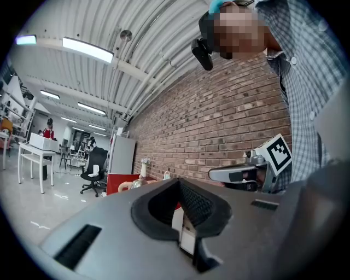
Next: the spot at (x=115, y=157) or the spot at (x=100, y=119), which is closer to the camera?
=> The spot at (x=115, y=157).
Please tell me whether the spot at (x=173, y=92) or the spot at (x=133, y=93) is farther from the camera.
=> The spot at (x=133, y=93).
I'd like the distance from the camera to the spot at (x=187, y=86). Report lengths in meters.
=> 1.08 m.
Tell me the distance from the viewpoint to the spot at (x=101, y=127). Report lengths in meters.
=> 3.59 m.
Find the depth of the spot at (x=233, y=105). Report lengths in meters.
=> 0.58 m.
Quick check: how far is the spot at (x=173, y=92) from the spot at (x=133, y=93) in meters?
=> 1.65 m.
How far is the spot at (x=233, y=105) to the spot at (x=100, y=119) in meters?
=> 5.34 m.
